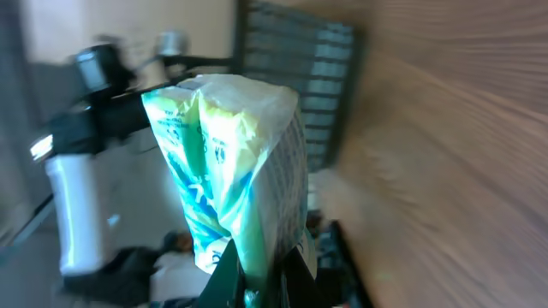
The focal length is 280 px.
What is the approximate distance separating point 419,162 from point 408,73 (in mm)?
140

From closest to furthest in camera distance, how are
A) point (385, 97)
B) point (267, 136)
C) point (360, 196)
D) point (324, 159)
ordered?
point (267, 136)
point (385, 97)
point (360, 196)
point (324, 159)

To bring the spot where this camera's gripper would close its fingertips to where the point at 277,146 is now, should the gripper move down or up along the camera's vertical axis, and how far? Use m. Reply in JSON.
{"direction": "up", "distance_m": 0.036}

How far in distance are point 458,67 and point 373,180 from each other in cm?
22.3

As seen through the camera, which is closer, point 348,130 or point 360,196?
point 360,196

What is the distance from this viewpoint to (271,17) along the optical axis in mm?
497

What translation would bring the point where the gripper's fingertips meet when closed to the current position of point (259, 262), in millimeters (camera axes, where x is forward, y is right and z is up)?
(-22, -3, 6)

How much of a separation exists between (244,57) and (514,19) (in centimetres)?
38.3

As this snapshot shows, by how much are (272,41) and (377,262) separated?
42.5 centimetres

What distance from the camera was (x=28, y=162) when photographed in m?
3.257

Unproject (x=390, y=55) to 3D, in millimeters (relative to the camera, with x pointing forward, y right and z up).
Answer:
(471, 202, 167)

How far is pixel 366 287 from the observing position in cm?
47.5

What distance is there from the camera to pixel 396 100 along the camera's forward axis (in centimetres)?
44.2

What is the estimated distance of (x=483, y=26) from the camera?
0.974 feet

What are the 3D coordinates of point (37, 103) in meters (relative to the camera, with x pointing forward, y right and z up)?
(3.177, -2.701, 0.576)

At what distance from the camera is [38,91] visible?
3138 millimetres

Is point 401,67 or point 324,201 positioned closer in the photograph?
point 401,67

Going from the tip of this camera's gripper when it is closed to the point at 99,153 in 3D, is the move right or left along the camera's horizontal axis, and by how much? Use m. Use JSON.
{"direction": "left", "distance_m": 0.278}

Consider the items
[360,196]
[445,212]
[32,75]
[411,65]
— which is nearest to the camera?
[445,212]

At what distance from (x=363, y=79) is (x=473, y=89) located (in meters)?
0.270

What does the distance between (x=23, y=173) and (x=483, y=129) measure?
4.271m

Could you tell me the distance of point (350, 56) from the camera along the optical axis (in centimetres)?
56.8

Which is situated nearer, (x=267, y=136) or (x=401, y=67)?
(x=267, y=136)

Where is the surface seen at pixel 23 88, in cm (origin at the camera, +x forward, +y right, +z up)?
(307.4, -276.4, 71.9)

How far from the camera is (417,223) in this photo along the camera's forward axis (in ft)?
1.205

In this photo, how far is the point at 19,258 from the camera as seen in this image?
308.8 cm

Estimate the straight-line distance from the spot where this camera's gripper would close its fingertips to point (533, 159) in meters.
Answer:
0.268
